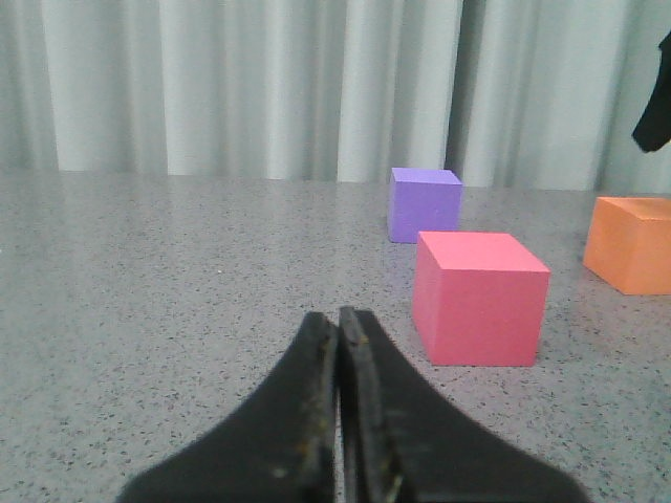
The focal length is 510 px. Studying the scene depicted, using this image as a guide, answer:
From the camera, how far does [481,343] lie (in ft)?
0.965

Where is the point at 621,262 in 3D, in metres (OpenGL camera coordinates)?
(0.222, -0.027, -0.405)

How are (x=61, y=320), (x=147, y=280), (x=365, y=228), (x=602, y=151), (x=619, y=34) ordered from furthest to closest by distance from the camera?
(x=602, y=151), (x=619, y=34), (x=365, y=228), (x=147, y=280), (x=61, y=320)

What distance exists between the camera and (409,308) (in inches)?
14.26

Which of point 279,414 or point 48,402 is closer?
point 279,414

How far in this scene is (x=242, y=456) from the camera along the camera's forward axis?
6.2 centimetres

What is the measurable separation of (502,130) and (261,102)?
1.093 feet

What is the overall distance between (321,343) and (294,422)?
0.101ft

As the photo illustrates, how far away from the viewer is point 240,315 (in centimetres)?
34.3

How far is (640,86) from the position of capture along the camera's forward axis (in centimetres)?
71.2

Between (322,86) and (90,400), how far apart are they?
537mm

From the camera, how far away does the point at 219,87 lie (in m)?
0.697

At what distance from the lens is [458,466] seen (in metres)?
0.060

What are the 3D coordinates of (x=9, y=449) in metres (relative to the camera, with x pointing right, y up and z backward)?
(-0.141, -0.096, -0.223)

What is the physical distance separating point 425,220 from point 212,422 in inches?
11.54

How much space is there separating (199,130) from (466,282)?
51.7 cm

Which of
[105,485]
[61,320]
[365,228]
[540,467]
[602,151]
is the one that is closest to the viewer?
[540,467]

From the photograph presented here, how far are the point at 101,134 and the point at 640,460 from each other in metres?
0.689

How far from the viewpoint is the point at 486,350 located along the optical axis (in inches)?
11.65

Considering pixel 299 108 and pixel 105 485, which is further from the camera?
pixel 299 108

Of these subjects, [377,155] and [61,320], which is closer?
[61,320]

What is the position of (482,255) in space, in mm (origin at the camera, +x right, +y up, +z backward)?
(85, -16, -300)

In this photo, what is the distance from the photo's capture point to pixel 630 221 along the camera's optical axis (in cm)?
39.3
